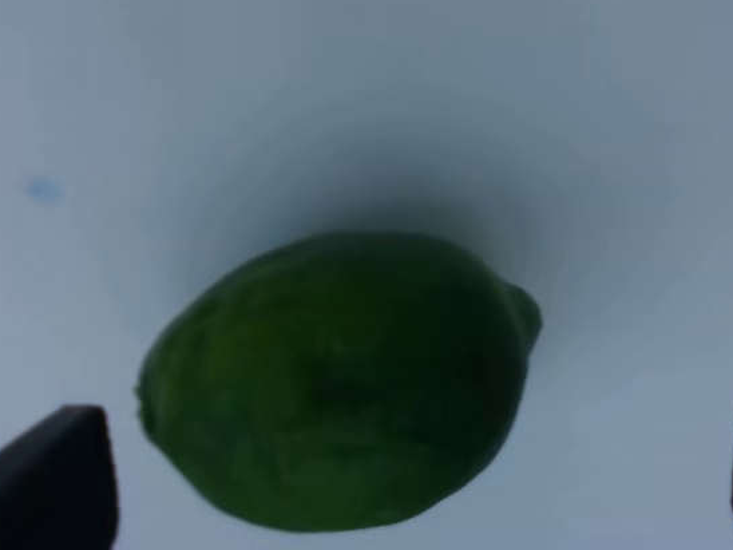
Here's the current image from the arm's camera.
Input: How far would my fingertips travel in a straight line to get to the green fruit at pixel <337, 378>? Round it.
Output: about 4 centimetres
